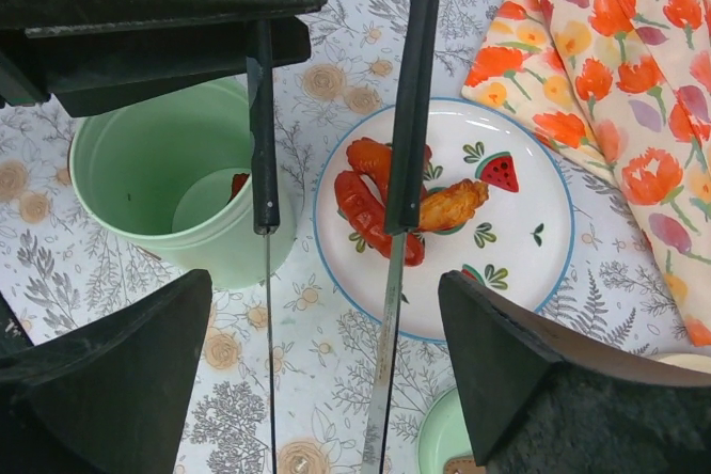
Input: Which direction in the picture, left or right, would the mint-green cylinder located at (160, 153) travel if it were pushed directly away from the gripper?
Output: Left
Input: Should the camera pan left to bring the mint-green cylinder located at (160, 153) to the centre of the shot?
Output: Yes
